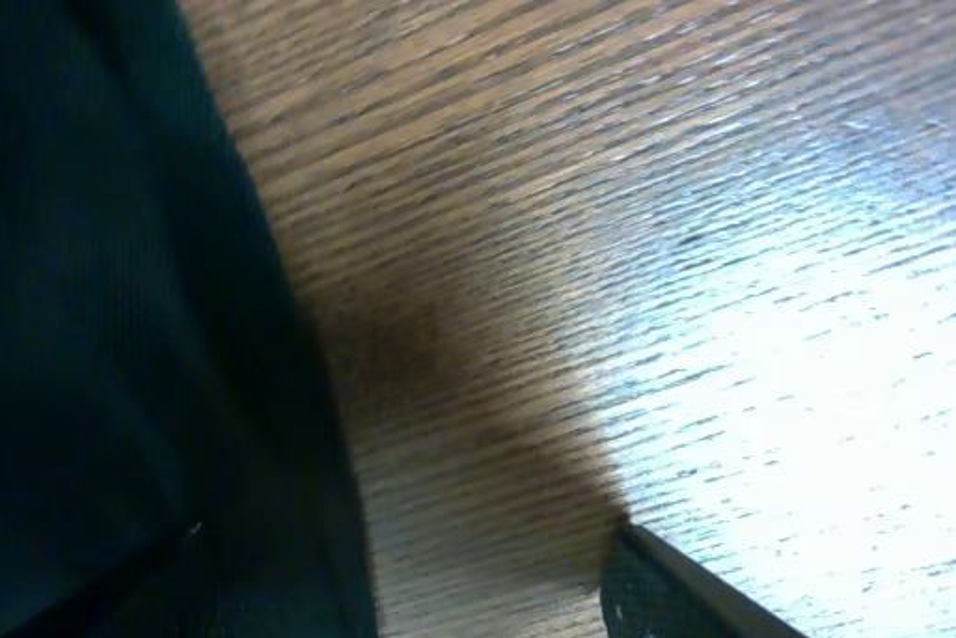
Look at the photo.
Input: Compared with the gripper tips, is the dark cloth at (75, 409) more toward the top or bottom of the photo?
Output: Top.
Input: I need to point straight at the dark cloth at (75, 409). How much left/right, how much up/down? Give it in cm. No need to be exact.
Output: Left: 5 centimeters, up: 2 centimeters.
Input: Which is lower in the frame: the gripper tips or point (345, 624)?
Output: Point (345, 624).
